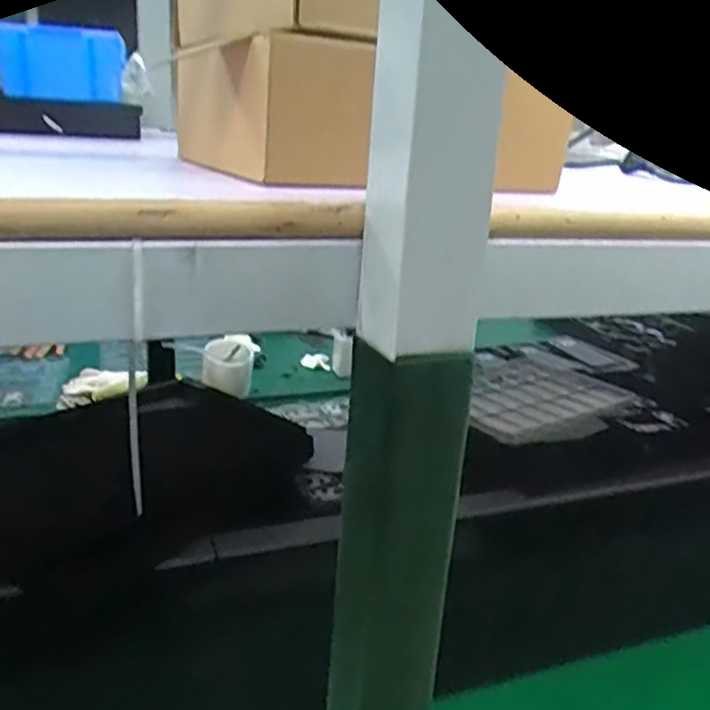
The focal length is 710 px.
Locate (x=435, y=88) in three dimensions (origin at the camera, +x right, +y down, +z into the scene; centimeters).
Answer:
(3.1, -10.1, 26.6)

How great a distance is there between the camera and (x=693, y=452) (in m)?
1.140

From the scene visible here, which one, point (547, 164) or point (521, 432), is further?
point (521, 432)

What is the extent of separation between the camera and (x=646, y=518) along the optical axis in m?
1.603

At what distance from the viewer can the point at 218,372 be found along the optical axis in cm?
128.0

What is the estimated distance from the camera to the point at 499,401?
1163 millimetres

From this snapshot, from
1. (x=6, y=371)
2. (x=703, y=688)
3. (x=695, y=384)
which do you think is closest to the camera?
(x=703, y=688)

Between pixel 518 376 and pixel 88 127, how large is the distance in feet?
2.852

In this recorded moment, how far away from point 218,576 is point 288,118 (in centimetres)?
62.8

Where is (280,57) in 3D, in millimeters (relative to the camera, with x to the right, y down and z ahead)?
(-36, -145, 343)

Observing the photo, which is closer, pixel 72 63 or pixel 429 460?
pixel 429 460

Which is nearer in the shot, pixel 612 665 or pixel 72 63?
pixel 612 665

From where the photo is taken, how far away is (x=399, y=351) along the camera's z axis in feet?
0.974

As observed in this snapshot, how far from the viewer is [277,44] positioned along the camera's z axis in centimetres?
33.9

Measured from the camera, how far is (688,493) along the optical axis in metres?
1.619

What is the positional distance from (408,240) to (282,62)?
12.8 cm

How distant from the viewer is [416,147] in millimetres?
272

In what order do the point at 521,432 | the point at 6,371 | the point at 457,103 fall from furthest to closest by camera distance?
1. the point at 6,371
2. the point at 521,432
3. the point at 457,103

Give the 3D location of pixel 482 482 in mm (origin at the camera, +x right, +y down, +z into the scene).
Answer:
(203, 203, 1123)

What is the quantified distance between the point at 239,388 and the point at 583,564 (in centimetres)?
87.3

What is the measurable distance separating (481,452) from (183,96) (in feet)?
2.508

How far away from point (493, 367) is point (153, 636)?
0.778 metres

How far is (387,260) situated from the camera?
0.966ft
